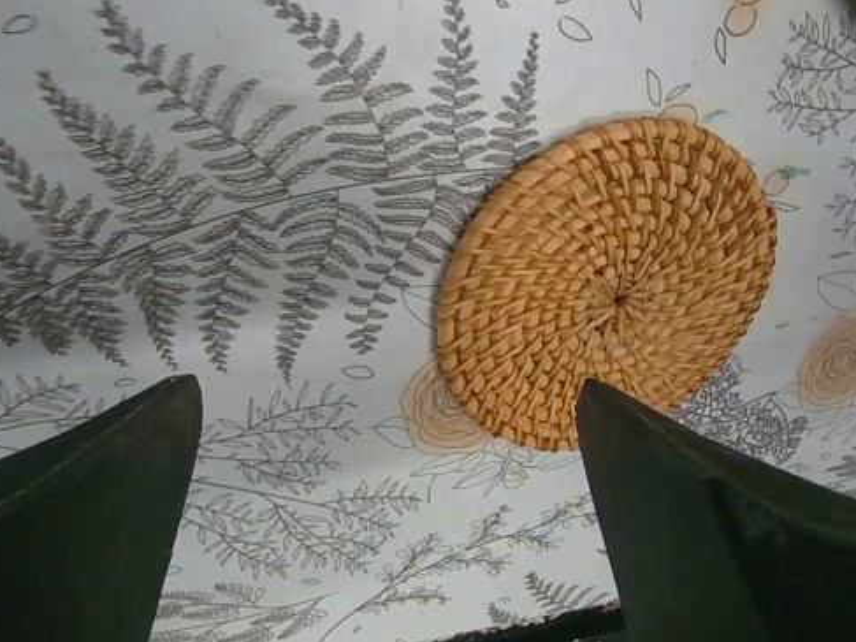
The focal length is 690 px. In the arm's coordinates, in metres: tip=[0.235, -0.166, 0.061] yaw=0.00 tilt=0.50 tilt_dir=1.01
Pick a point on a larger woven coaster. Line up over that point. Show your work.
Larger woven coaster: at (614, 262)
Where the gripper would land: (346, 310)
Offset right in the picture ≈ 0.075 m
Offset up in the picture ≈ 0.009 m
Picture right, in the arm's axes = (cos(yaw), sin(yaw)) = (cos(0.00), sin(0.00)) = (1.000, 0.000)
Picture up, in the arm's axes = (-sin(yaw), cos(yaw)) = (0.000, 1.000)
Move = offset right * picture right + offset up * picture up = 0.075 * (1.000, 0.000) + 0.009 * (0.000, 1.000) = (0.075, 0.009) m
New position = tip + move = (0.235, -0.166) + (0.075, 0.009) = (0.310, -0.157) m
Distance to move = sqrt(0.075^2 + 0.009^2) = 0.076 m
Lined up before moving (within 0.02 m)? 0.076 >= 0.02, so no
